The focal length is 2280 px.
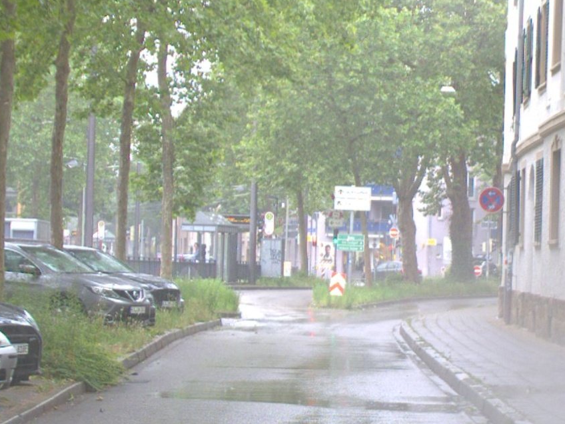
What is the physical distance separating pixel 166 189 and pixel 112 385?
38.3m

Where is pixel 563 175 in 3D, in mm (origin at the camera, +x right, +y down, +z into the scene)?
(4999, -652, 40570)

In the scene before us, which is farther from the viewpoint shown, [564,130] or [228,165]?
[228,165]

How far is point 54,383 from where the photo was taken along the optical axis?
81.1ft

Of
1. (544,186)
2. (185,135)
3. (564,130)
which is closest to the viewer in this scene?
(564,130)

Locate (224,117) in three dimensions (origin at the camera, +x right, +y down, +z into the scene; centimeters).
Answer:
(-163, -263, 6457)

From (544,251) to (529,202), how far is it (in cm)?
659

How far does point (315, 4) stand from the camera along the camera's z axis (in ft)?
155

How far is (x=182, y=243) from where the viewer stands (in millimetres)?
63644

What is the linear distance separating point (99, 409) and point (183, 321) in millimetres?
21286

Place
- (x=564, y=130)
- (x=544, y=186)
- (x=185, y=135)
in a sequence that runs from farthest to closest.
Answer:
(x=185, y=135), (x=544, y=186), (x=564, y=130)

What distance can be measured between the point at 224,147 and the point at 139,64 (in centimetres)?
895

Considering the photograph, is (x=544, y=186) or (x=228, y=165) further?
(x=228, y=165)

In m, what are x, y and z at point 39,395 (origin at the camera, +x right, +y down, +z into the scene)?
(-2.40, 1.79, 22.59)

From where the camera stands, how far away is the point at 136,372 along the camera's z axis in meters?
27.7

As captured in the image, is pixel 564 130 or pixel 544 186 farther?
pixel 544 186

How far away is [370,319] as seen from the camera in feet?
262

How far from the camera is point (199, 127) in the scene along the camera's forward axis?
210ft

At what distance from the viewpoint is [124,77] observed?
52.8 m

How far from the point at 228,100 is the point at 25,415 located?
150 ft

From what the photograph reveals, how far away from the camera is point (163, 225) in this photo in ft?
177

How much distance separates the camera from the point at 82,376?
2612cm

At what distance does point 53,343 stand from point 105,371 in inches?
103
